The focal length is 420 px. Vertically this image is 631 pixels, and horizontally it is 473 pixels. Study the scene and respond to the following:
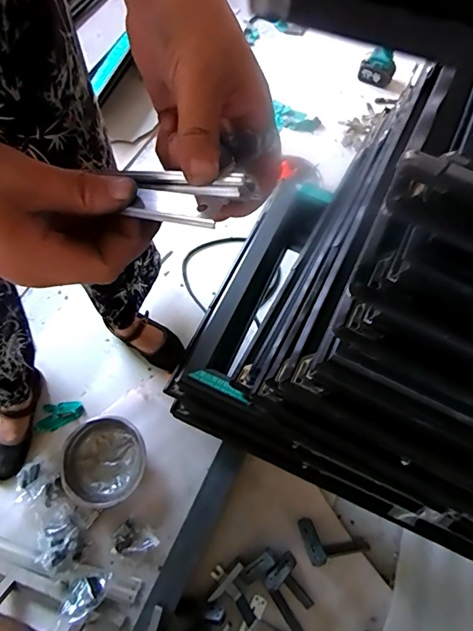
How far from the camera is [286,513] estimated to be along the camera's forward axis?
0.952 metres

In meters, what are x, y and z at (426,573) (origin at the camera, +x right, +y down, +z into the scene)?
(0.387, 0.526, 0.866)

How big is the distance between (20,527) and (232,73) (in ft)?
3.394

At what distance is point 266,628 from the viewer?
0.840m

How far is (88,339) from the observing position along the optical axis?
1.121m

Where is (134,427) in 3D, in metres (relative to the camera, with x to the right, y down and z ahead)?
(-0.234, 0.255, 0.967)

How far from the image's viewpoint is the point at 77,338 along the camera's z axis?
3.681ft

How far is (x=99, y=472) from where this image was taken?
3.138 feet

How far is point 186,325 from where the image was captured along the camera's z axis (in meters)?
1.135

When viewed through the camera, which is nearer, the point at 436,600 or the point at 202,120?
the point at 202,120

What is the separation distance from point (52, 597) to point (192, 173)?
96.3cm

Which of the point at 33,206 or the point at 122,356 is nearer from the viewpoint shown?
the point at 33,206

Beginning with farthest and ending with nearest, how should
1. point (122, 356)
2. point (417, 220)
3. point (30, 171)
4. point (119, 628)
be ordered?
point (122, 356), point (119, 628), point (30, 171), point (417, 220)

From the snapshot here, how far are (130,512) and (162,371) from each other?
0.328 m

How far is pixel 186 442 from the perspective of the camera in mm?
997

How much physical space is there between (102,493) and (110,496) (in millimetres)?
18

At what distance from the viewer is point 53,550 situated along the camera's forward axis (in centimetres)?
84.4

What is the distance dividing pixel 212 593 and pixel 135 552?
18.3cm

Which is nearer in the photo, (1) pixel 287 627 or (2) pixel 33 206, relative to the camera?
(2) pixel 33 206

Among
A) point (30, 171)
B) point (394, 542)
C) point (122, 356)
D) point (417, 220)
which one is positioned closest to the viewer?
point (417, 220)

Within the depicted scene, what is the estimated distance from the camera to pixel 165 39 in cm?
21.2

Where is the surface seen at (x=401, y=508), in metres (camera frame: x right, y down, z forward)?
(0.298, 0.347, 0.764)

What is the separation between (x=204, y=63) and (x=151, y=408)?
0.905 metres
